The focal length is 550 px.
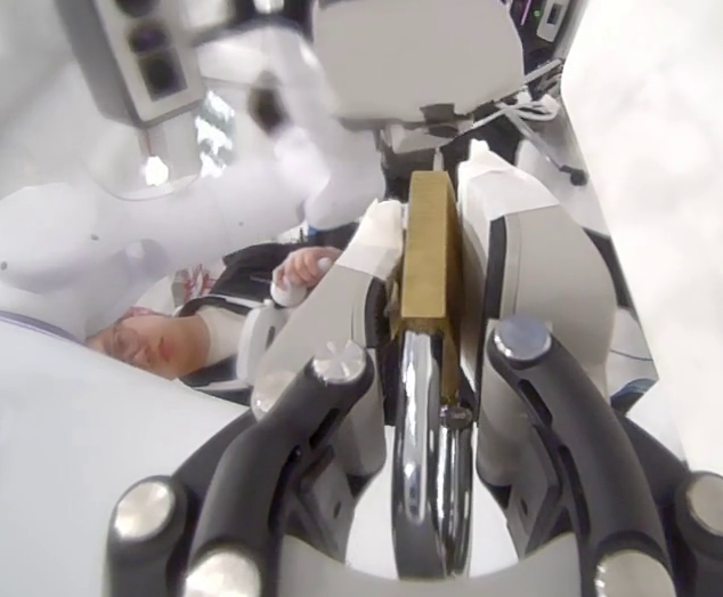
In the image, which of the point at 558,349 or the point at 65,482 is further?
the point at 65,482

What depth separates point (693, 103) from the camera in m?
0.302

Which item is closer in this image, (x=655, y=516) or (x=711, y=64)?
(x=655, y=516)

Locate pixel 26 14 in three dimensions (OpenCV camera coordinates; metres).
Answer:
(-2.409, -2.022, 4.011)

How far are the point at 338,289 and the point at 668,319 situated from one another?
11.59 inches

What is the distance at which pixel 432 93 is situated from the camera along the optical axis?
0.152 m

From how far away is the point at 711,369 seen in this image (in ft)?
0.916

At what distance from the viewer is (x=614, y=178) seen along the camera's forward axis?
0.410 metres

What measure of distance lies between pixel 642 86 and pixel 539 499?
1.301 feet

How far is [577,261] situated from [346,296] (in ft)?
0.134

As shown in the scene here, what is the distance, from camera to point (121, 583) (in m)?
0.073

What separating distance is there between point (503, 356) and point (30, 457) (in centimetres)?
36.2

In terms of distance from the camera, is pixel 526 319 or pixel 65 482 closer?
pixel 526 319

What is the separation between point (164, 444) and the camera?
395 millimetres

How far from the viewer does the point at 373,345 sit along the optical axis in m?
0.094

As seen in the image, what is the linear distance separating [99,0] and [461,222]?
165 millimetres

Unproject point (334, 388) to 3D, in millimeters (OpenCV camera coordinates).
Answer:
(-4, 13, 82)

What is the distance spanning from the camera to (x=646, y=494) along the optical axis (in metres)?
0.064

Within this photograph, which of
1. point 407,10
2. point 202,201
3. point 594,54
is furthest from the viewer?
point 202,201

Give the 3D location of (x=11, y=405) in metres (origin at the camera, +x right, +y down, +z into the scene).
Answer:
(-0.209, 0.064, 0.369)

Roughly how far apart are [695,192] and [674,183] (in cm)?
2.5

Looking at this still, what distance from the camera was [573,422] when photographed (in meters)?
0.070

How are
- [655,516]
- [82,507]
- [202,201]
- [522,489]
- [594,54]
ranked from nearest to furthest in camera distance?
[655,516]
[522,489]
[82,507]
[594,54]
[202,201]
